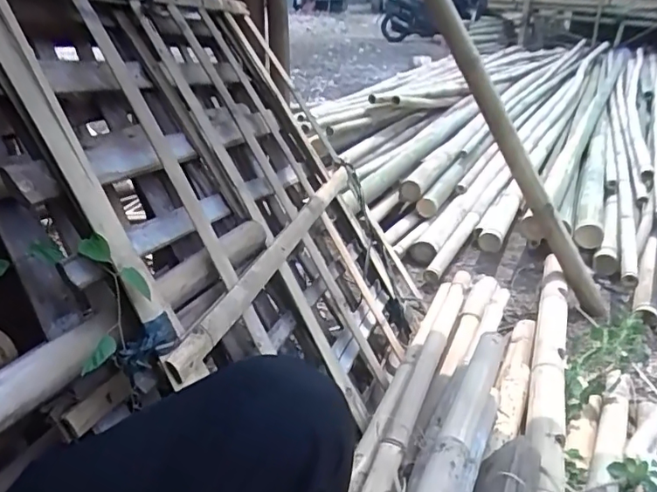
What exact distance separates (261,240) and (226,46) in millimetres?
521

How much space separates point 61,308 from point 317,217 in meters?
0.57

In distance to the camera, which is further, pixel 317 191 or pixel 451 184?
pixel 451 184

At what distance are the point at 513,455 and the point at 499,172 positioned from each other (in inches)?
55.78

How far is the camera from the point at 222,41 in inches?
47.21

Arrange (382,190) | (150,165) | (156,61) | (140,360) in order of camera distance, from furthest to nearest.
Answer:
(382,190), (156,61), (150,165), (140,360)

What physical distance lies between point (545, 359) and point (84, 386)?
0.92 meters

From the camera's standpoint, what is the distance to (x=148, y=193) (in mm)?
880

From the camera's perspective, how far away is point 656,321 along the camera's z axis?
1434mm

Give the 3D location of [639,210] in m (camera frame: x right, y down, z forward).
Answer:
(1.172, -0.133, 2.048)

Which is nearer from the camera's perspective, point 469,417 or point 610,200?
point 469,417

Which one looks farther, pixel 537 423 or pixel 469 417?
pixel 537 423

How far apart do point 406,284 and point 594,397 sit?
524 mm

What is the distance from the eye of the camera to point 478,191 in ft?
6.92

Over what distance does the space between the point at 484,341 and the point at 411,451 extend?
0.896ft

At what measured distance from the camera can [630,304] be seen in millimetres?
1544

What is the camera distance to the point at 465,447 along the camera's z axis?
2.582 ft

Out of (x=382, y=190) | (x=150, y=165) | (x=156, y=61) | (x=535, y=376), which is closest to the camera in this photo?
(x=150, y=165)

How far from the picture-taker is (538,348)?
1.22m

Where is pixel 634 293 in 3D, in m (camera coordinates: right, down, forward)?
(0.856, 0.133, 1.517)

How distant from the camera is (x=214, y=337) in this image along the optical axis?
697 millimetres

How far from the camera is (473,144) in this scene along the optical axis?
2.46 metres

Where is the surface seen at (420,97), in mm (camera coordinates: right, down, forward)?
(459, -742, 2706)
